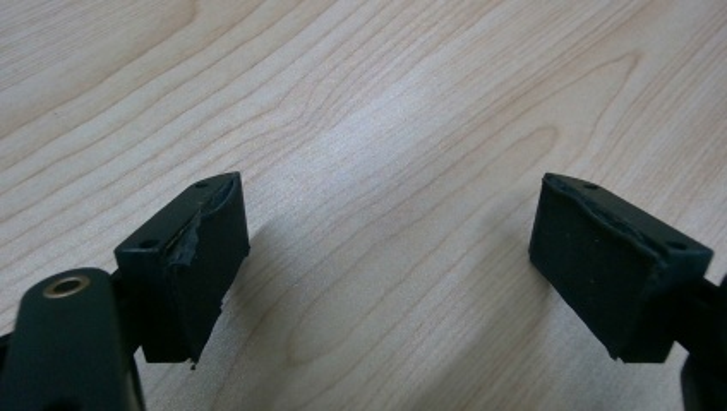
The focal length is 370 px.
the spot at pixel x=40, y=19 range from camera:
14 centimeters
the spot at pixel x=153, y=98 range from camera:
12 centimeters
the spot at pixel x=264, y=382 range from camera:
9 centimeters
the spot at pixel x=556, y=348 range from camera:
9 centimeters
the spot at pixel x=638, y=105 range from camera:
12 centimeters
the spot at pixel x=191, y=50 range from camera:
13 centimeters
